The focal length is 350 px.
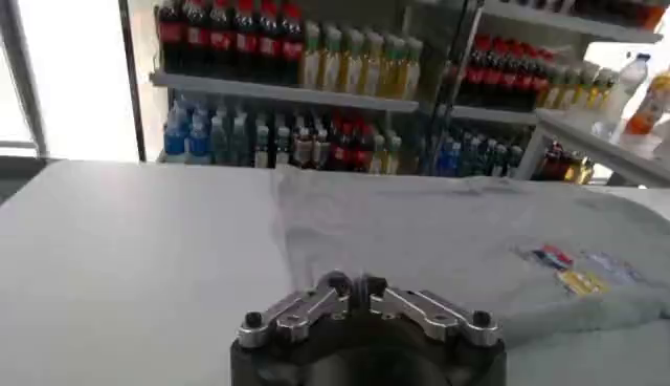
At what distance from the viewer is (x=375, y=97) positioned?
48.21 inches

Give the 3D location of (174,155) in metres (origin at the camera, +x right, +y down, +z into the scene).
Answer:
(-0.546, -0.141, 1.163)

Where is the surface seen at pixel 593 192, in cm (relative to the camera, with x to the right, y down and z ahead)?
(43.7, -0.8, 58.2)

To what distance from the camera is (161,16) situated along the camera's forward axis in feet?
3.226

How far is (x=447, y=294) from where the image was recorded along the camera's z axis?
1.037 ft

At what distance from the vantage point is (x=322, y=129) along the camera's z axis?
129.2 centimetres

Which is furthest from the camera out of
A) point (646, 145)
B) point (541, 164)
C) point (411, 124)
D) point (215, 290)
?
point (541, 164)

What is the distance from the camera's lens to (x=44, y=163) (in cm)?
167.7

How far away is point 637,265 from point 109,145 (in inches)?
79.84

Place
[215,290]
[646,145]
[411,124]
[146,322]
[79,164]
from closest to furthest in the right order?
1. [146,322]
2. [215,290]
3. [79,164]
4. [646,145]
5. [411,124]

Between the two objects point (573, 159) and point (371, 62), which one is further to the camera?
point (573, 159)

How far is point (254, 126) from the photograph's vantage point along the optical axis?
1236 millimetres

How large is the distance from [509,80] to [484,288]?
4.008ft

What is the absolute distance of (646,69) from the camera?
0.935 metres

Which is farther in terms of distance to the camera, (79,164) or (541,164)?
(541,164)

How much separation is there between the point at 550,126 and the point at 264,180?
43.78 inches

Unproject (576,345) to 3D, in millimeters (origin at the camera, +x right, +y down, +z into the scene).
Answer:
(201, 123, 286)

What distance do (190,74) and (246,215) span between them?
867mm

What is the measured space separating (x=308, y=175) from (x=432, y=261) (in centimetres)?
20.3

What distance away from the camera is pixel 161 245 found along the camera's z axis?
0.312 m

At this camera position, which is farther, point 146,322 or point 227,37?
point 227,37

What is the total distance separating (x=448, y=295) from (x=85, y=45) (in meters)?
1.854

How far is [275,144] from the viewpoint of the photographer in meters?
1.231
